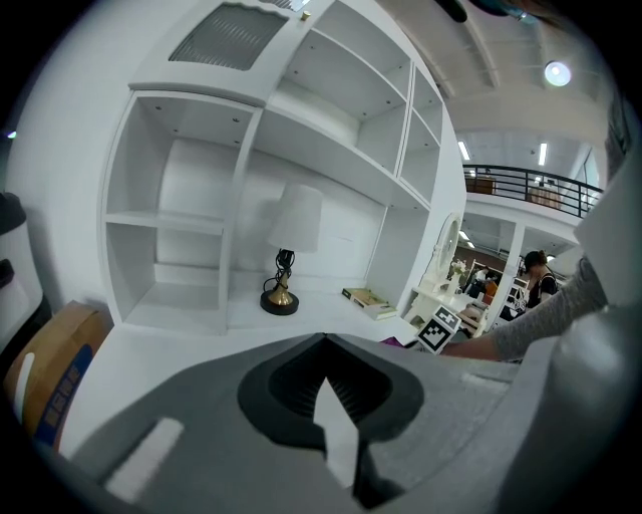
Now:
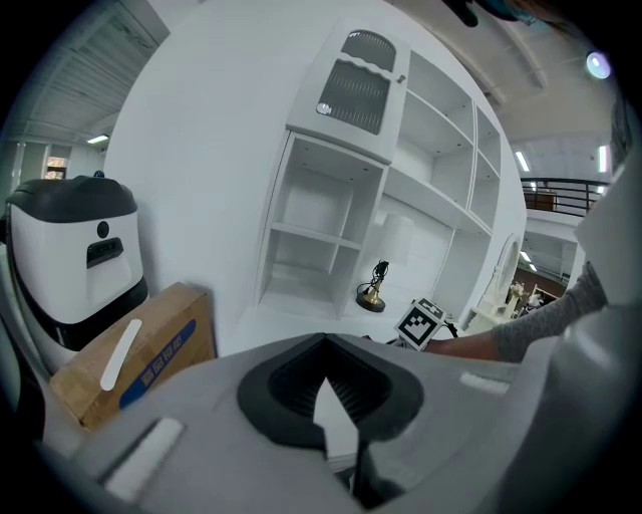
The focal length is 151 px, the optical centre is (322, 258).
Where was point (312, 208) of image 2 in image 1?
[193, 187]
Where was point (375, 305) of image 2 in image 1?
[285, 306]
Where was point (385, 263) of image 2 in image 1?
[289, 251]
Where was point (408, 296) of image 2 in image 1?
[335, 287]
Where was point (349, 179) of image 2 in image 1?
[235, 143]
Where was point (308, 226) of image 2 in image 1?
[189, 211]
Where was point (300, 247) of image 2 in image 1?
[183, 240]
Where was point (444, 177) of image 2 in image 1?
[370, 142]
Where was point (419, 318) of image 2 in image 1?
moved
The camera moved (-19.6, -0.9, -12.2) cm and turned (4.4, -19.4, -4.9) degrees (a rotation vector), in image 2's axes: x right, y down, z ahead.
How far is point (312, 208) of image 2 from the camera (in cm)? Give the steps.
In image 1: (193, 187)
Lens distortion: too large to triangulate
Depth by eye ≈ 60.6 cm
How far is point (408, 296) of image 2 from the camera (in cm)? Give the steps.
In image 1: (335, 287)
Lens distortion: too large to triangulate
Depth by eye ≈ 78.7 cm
